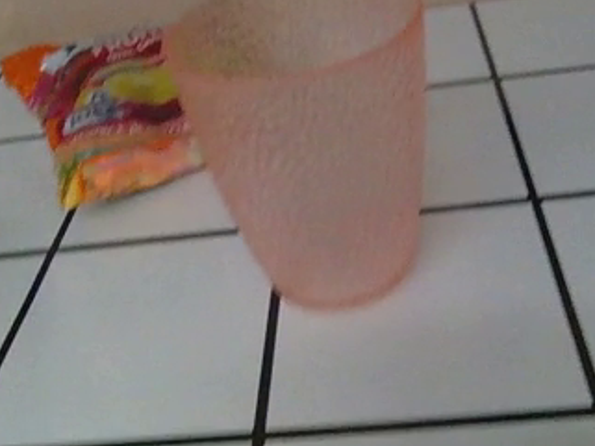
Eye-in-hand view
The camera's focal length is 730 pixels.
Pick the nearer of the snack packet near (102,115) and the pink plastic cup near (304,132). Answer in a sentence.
I'd say the pink plastic cup.
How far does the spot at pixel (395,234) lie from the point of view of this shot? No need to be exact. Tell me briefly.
24 cm from the camera.
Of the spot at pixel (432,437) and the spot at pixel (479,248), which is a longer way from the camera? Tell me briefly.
Farther: the spot at pixel (479,248)
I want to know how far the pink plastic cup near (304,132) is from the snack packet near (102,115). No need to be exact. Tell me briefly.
roughly 16 cm
